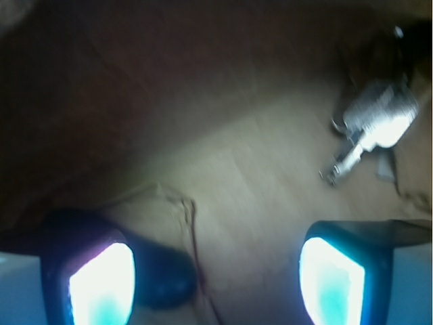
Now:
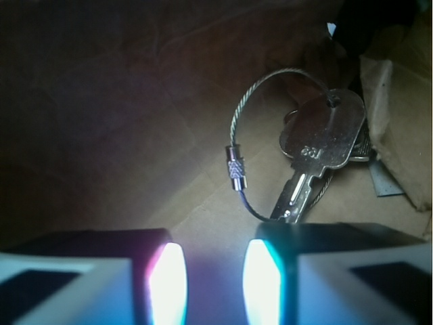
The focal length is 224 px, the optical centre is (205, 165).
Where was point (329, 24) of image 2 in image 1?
[396, 27]
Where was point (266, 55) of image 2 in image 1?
[340, 34]
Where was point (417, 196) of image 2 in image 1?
[403, 185]
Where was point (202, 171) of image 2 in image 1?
[254, 115]
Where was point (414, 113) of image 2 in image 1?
[427, 126]
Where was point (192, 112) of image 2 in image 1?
[264, 63]
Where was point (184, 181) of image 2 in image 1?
[237, 119]
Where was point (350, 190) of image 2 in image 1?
[360, 165]
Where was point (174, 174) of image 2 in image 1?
[232, 110]
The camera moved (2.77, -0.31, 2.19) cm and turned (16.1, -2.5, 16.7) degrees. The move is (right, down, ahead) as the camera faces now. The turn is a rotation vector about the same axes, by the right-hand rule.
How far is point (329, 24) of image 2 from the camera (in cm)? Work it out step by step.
Match in image 1: (396, 27)
Lens distortion: too large to triangulate
Depth by eye ≈ 9.6 cm
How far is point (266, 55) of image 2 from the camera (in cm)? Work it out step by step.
Match in image 1: (340, 34)
Lens distortion: too large to triangulate
Depth by eye ≈ 9.5 cm
